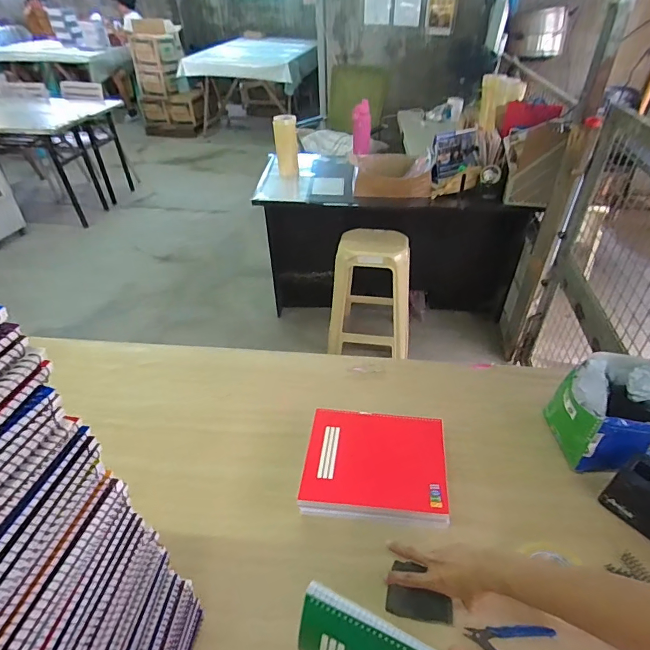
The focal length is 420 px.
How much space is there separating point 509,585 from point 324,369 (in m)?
0.616

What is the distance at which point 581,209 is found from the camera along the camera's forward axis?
1823mm

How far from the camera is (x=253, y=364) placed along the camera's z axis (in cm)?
98.7

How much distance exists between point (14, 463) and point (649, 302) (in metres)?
1.550

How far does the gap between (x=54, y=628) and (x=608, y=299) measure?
1.768 m

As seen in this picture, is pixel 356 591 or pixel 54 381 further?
pixel 54 381

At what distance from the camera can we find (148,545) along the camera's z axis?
0.441 m

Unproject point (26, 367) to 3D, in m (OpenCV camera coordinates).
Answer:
(-0.192, 0.029, 0.283)

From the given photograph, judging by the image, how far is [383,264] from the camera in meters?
2.168

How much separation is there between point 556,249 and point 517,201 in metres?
0.326

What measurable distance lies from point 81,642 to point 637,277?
1.645 meters

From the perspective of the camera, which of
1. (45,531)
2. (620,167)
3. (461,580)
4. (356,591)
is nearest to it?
(45,531)

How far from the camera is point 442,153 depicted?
2.359 meters

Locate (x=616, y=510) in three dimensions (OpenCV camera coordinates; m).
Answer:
(0.526, 0.335, 0.692)

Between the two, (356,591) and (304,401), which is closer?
(356,591)

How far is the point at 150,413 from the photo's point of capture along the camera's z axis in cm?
88.9

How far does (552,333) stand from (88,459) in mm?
2251

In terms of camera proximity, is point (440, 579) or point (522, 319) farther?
point (522, 319)

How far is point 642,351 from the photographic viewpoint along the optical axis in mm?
1242

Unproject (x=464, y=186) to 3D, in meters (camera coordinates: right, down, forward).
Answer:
(0.759, -0.736, 2.266)

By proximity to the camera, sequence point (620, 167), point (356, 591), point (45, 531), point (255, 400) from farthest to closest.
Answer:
point (620, 167)
point (255, 400)
point (356, 591)
point (45, 531)

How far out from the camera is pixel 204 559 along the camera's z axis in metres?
0.646

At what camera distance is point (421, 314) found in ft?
9.384
